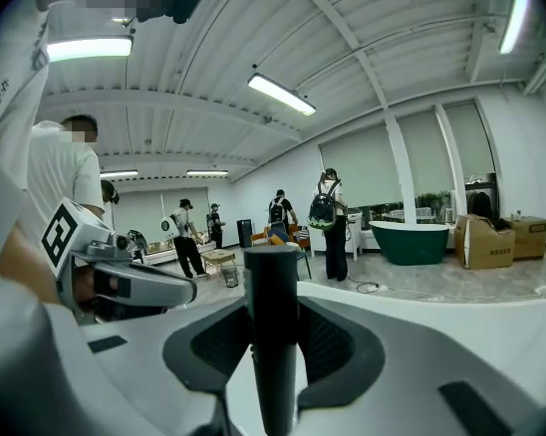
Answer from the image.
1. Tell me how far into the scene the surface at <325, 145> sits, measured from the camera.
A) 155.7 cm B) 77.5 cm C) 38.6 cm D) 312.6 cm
D
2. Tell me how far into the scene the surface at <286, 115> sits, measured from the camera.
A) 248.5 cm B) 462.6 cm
A
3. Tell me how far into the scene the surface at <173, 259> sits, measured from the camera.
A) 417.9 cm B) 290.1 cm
A
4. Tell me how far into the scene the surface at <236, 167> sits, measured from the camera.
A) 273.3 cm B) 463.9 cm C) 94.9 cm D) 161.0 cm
B
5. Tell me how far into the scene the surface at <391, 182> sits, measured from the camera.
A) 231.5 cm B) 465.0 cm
A
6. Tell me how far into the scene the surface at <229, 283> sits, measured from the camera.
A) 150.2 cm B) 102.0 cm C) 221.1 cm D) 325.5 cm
C
